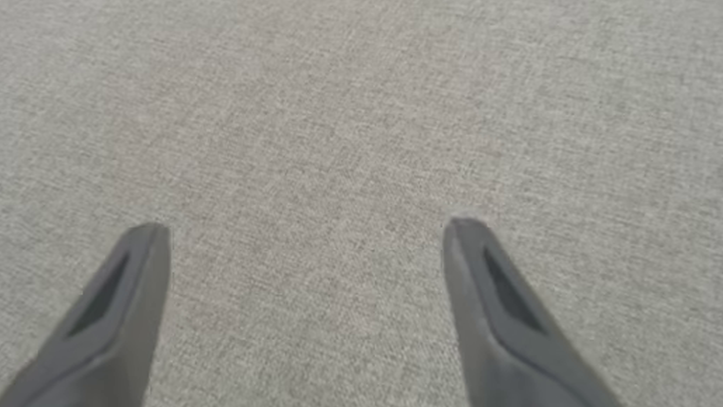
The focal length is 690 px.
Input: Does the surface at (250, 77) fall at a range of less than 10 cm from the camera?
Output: no
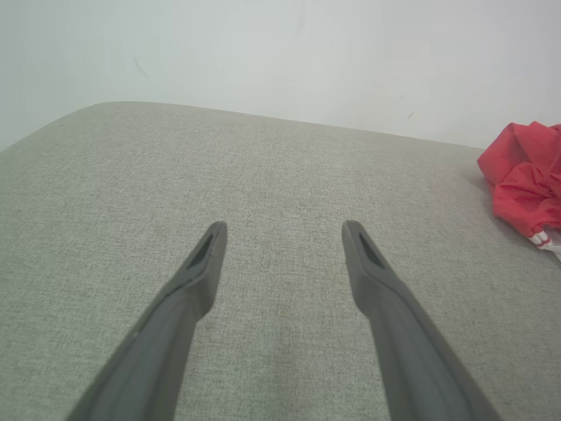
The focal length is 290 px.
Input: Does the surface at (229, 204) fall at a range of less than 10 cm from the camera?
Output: no
